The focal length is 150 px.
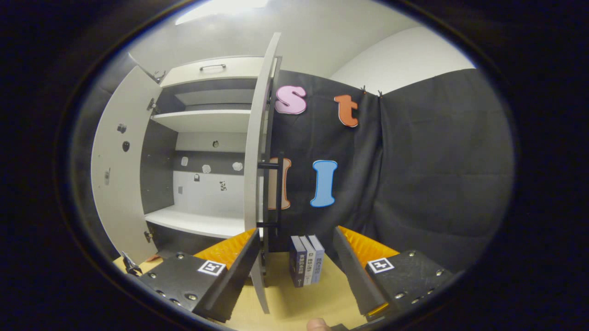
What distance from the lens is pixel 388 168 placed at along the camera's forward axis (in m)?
0.719

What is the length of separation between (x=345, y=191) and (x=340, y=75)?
1.695 meters

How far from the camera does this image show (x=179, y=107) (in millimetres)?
525

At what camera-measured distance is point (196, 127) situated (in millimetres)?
543

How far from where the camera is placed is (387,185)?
2.324ft

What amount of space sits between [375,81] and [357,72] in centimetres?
39.0

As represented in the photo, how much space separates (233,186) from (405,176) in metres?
0.880

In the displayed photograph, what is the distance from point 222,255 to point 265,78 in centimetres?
25.2

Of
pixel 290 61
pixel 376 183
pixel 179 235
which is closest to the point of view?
pixel 179 235

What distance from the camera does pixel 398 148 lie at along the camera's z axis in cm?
66.2

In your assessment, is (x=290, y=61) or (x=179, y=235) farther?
(x=290, y=61)

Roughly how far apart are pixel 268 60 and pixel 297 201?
736 millimetres

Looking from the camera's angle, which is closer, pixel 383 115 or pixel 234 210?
pixel 234 210

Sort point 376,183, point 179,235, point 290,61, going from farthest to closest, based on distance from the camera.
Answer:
point 290,61
point 376,183
point 179,235

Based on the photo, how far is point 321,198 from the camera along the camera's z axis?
2.622 ft

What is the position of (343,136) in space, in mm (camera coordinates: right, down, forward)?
(292, -214, 816)

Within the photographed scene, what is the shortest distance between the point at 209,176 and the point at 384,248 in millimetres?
751

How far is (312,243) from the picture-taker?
1.689 feet

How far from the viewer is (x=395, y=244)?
0.550m

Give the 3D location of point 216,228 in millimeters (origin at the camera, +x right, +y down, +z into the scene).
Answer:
(-296, 255, 455)

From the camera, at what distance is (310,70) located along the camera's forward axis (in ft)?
5.418

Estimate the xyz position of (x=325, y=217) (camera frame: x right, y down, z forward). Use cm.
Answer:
(18.0, 32.7, 81.3)

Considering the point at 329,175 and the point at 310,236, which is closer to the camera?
the point at 310,236
